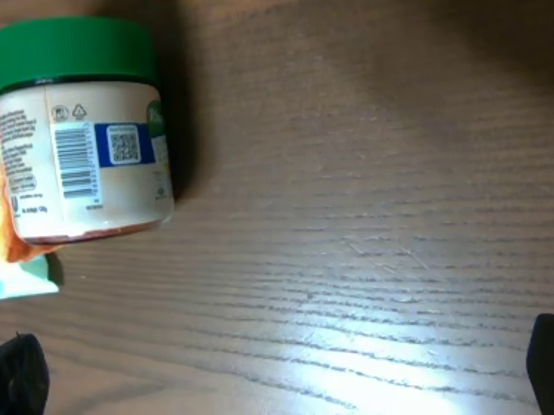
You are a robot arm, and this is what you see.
Panning which way, right or left, would be a mistake if you want the jar centred in the shot?
[A] right [B] left
Answer: [A]
With pixel x growing to the right, is the gripper's x-coordinate smaller or larger than the jar's in the camera image?
[A] smaller [B] larger
Answer: [B]
